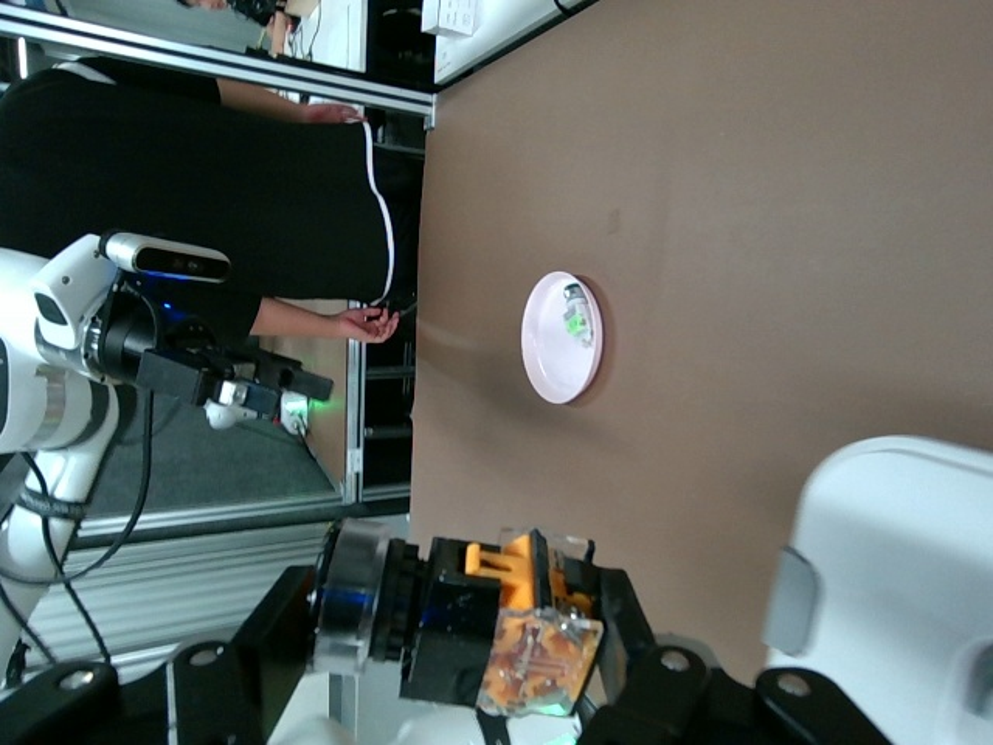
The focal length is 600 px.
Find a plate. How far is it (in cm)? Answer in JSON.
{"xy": [560, 363], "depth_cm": 84.5}
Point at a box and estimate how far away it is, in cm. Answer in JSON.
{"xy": [439, 24], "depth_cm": 107.4}
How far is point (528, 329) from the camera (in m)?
0.901
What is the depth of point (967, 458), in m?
0.290
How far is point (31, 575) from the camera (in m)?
0.631
